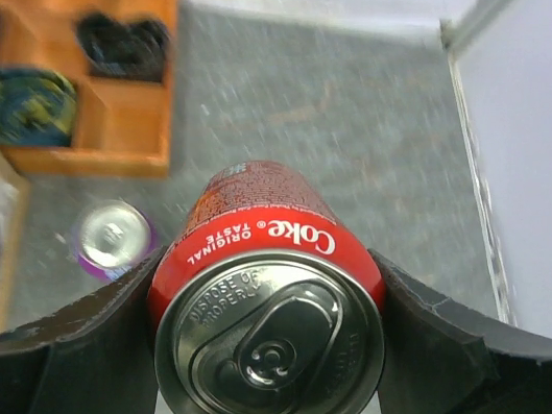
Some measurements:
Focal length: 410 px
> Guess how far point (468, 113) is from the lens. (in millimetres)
625
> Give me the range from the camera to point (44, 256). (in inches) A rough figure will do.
16
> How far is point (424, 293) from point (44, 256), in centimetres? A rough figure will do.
40
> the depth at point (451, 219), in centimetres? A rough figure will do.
54
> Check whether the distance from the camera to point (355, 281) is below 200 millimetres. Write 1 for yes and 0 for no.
1
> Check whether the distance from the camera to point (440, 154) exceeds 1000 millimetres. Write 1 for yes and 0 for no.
0
